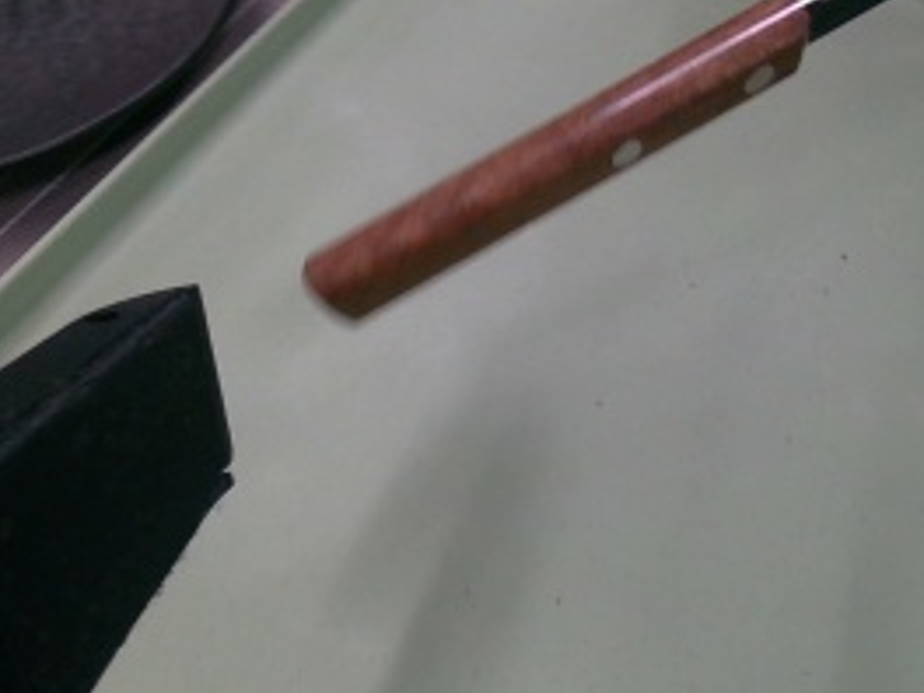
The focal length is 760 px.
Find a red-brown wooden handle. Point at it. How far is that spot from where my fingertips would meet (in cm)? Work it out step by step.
Where the fingertips would meet: pixel (579, 356), depth ≈ 10.8 cm
Red-brown wooden handle: pixel (698, 82), depth ≈ 13.1 cm
Ahead = object depth - fingertip depth = 13.1 - 10.8 = 2.3 cm
Right of the fingertips ≈ 2.2 cm
Down from the fingertips ≈ -4.8 cm
Total distance = √(ahead² + right² + down²) = √(2.3² + 2.2² + (-4.8)²) = 5.8 cm
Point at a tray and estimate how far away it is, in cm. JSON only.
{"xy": [600, 568], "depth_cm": 18.4}
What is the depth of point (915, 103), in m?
0.281
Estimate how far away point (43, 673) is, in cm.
6.2
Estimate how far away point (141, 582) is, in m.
0.074
